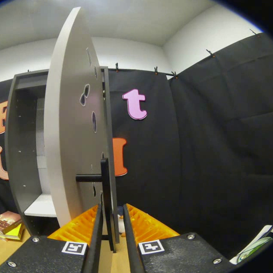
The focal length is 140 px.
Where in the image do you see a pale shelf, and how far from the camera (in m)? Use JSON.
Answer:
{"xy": [43, 206], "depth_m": 0.405}

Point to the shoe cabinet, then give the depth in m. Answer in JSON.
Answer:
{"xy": [20, 150], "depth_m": 0.411}

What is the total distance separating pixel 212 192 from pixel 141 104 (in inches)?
36.77

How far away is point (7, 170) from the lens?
298mm

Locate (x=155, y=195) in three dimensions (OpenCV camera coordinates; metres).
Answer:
(0.162, 0.524, 1.011)

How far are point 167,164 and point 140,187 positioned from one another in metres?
0.295

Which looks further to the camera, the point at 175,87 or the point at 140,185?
the point at 175,87

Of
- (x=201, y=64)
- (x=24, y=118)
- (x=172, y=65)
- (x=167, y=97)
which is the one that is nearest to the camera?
(x=24, y=118)

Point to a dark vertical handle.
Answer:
[106,188]

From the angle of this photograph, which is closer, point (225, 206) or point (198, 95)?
point (225, 206)

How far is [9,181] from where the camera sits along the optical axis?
11.54 inches

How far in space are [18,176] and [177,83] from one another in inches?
53.24

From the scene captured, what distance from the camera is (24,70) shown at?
838 millimetres

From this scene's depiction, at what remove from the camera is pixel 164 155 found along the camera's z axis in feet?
3.546

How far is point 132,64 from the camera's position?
128.9cm

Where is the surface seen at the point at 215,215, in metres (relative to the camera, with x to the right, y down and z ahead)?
(0.612, 0.624, 0.756)

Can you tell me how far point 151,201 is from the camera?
0.996 metres

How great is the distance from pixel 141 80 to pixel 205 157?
34.05 inches

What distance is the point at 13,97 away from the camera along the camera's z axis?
0.350 m

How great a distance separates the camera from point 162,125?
111.7cm
